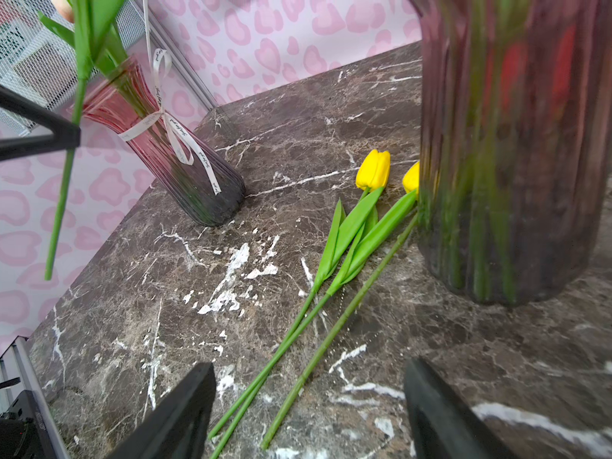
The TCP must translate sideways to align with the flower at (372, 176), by 2.8 inches right.
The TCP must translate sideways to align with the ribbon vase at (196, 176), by 6.1 inches left.
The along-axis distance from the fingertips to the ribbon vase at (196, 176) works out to 11.5 inches.
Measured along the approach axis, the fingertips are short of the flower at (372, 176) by 8.4 inches.
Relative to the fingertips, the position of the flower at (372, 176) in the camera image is higher.
